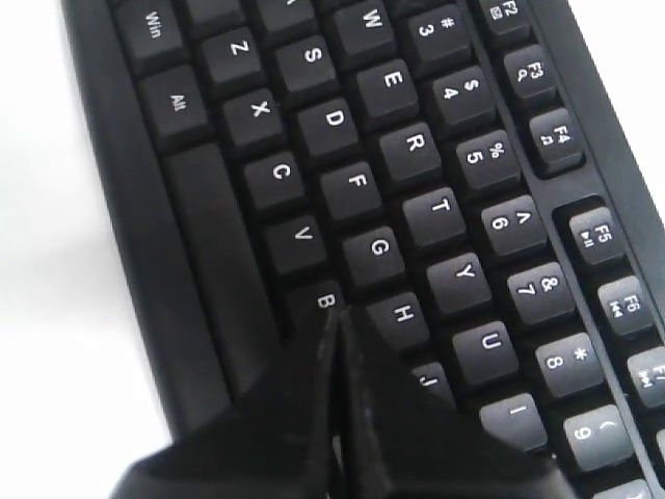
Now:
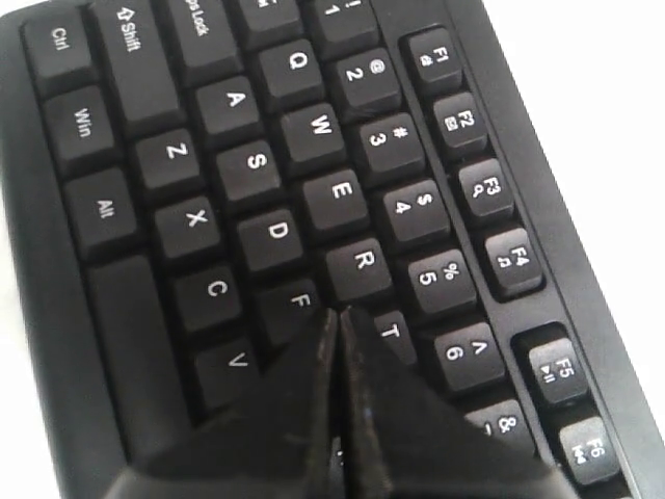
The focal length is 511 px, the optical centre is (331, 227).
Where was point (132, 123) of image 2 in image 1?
[198, 23]
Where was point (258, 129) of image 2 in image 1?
[315, 25]
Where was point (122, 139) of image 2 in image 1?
[189, 40]
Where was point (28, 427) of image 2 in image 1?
[114, 308]
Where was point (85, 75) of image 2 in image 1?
out of view
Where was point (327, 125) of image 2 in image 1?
[381, 19]
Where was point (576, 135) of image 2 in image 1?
[617, 33]
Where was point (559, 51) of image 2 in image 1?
out of view
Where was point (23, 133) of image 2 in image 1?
[98, 37]
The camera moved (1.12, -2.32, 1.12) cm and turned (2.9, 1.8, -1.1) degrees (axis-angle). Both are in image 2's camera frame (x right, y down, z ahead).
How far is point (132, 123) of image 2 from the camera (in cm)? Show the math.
Same point in image 1: (198, 23)
Lens distortion: small
Corrected for the turn = (198, 23) rotated by (-2.9, -1.8, 1.1) degrees = (187, 48)
Shift in y = 48 - 123 = -75 px
Pixels from centre = 48 - 227 = -179 px
Depth = (focal length * move down - pixels from centre * move ahead) / shift = (511 * (-2.32) - (-179) * 1.12) / (-75) = (-1185.52 - (-200.48)) / (-75) = -985.04 / (-75) = 13.1 cm
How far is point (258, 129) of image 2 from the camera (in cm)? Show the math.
Same point in image 1: (315, 25)
Lens distortion: small
Corrected for the turn = (315, 25) rotated by (-2.9, -1.8, 1.1) degrees = (303, 54)
Shift in y = 54 - 129 = -75 px
Pixels from centre = 54 - 227 = -173 px
Depth = (focal length * move down - pixels from centre * move ahead) / shift = (511 * (-2.32) - (-173) * 1.12) / (-75) = (-1185.52 - (-193.76)) / (-75) = -991.76 / (-75) = 13.2 cm
